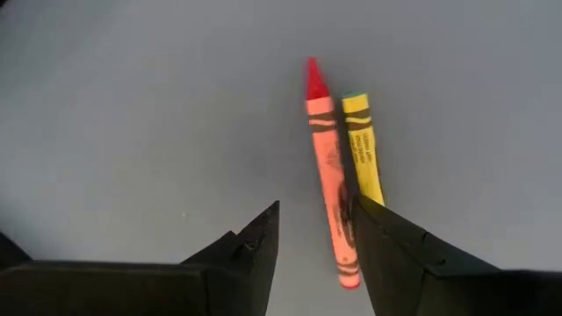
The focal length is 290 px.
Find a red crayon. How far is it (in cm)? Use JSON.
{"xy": [329, 167], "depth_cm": 10.6}
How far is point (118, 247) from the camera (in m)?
0.132
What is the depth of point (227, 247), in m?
0.067
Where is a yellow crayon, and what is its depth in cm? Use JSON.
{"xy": [363, 150], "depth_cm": 10.1}
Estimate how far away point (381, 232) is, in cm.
7.6
